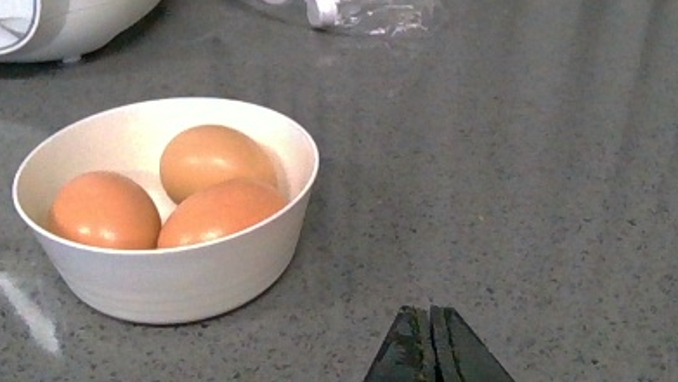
How far is the egg near (x=101, y=210) from me, looking through this camera? Approximately 0.259 m.
What does the white bowl measure across? roughly 0.104 m
Give me the depth of the white bowl. It's 0.245 m away.
